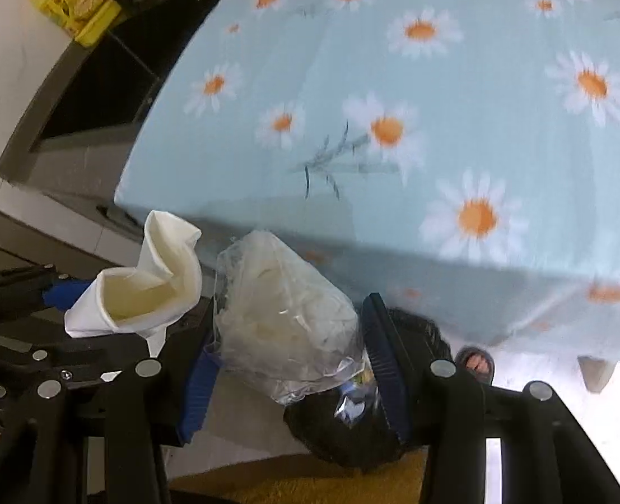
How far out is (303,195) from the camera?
0.664 ft

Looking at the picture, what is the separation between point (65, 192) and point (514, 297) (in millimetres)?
468

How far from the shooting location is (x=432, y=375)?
7.7 centimetres

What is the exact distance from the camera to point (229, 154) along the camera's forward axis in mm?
238

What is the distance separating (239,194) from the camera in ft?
0.730

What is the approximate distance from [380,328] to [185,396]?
0.060 metres

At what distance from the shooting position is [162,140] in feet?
0.911

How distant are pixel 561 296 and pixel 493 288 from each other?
0.045m

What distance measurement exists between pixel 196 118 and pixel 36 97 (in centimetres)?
57.0

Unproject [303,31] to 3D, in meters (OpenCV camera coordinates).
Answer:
(-0.004, -0.191, 0.257)

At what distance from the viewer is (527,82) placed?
165mm

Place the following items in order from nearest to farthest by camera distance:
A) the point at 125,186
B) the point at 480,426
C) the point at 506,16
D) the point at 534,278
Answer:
the point at 480,426 < the point at 534,278 < the point at 506,16 < the point at 125,186

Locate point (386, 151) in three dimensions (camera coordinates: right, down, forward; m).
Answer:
(0.045, -0.058, 0.190)

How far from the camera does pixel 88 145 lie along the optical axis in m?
0.351

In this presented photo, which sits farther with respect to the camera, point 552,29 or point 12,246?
point 12,246

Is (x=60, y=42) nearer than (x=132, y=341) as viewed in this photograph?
No

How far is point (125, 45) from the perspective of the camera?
58.0 cm

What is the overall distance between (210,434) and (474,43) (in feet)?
4.279

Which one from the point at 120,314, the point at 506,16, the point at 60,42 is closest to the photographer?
the point at 120,314

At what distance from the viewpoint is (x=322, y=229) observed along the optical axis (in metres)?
0.192

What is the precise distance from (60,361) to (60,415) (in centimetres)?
7.1

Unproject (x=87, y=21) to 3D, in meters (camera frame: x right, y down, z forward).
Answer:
(-0.475, -0.481, 0.494)

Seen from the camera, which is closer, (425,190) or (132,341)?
(132,341)
